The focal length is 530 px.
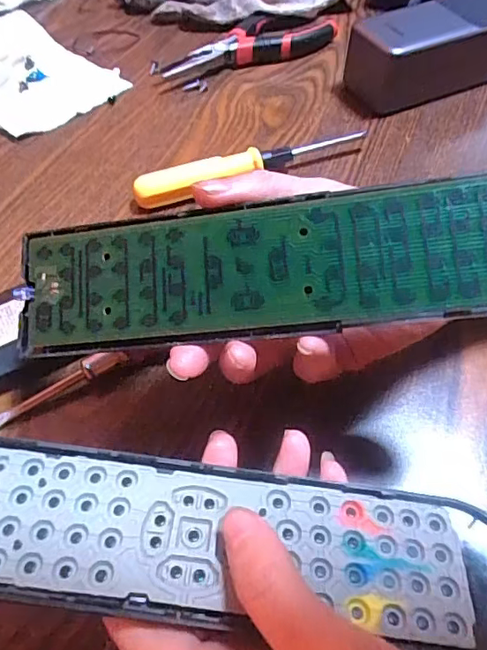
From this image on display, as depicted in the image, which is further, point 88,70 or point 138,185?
point 88,70

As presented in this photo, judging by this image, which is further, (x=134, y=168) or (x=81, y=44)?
(x=81, y=44)

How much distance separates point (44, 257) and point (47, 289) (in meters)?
0.01

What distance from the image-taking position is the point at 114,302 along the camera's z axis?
19.5cm

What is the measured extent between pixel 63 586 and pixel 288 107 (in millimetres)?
353

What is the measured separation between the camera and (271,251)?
7.24 inches

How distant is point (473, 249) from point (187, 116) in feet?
0.92

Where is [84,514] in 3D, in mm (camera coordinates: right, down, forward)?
(-51, 61, 174)

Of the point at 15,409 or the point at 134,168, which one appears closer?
the point at 15,409

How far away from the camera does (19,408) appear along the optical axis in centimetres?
24.7

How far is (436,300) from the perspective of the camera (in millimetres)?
170

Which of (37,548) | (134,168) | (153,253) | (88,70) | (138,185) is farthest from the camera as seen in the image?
(88,70)

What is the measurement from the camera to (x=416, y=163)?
0.36 m

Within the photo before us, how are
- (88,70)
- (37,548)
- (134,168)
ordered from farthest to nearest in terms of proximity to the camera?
(88,70)
(134,168)
(37,548)

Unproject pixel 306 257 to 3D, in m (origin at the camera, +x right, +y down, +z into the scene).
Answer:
(0.021, -0.023, 0.181)

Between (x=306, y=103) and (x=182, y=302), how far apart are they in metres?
0.28

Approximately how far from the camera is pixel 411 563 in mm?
175

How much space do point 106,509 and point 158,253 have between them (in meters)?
0.09

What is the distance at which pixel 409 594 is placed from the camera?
0.17m

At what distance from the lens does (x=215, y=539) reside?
17.3cm

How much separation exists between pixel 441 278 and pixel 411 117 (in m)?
0.27

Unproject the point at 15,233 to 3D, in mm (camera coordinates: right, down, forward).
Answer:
(-138, -56, 317)

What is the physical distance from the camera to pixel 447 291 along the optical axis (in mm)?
170
